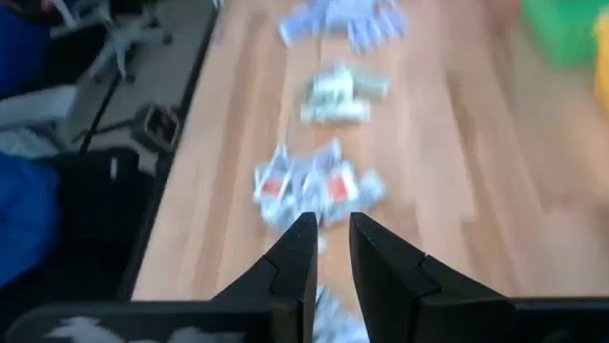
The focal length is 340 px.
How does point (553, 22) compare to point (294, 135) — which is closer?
point (553, 22)

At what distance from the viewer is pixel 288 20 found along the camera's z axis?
0.479 metres

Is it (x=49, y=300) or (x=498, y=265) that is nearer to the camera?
(x=498, y=265)

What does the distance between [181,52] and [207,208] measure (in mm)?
2346

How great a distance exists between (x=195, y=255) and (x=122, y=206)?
0.589 metres

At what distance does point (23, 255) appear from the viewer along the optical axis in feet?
2.183

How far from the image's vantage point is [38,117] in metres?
0.797

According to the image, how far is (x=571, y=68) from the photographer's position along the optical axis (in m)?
0.284

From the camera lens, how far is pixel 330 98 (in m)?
0.352

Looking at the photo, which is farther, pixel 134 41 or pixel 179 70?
pixel 134 41

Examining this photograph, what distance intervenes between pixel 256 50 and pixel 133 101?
2124 millimetres

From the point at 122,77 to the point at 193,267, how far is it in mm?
2652

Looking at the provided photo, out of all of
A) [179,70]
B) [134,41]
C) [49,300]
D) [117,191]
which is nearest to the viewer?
[49,300]

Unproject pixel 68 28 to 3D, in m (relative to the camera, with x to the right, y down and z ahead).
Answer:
(-1.572, -0.949, 2.247)

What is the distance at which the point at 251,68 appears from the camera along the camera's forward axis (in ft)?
1.502

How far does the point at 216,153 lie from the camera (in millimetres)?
394

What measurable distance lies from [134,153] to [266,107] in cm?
68.3

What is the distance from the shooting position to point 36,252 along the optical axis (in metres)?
0.678

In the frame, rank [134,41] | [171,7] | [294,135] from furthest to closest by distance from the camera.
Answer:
[171,7]
[134,41]
[294,135]

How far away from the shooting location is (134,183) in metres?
0.891

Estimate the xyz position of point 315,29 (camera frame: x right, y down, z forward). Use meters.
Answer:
(0.015, -0.188, 0.449)

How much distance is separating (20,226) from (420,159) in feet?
2.516

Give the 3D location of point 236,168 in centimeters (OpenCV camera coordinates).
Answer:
(-7.3, -0.3, 36.8)
